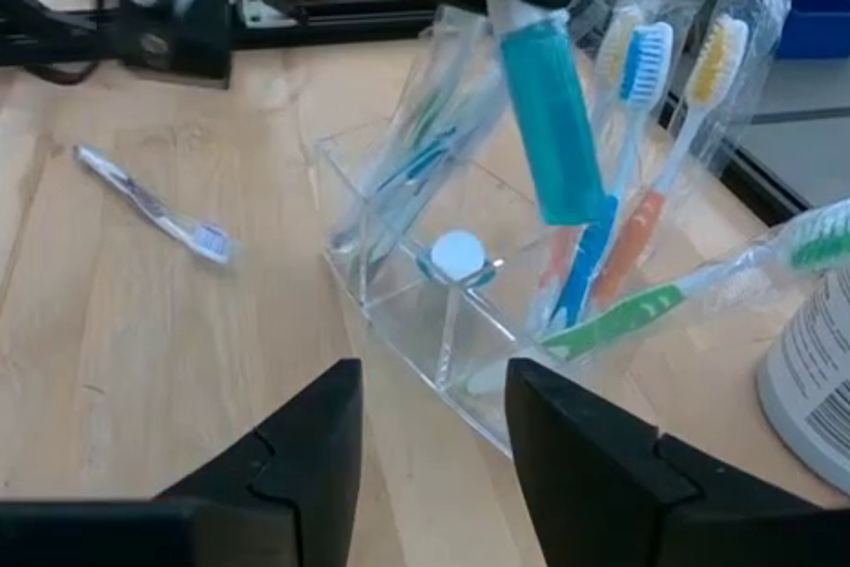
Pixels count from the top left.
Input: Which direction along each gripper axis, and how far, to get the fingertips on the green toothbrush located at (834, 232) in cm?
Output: Estimate: 10.8cm to the right, 1.4cm up and 5.0cm forward.
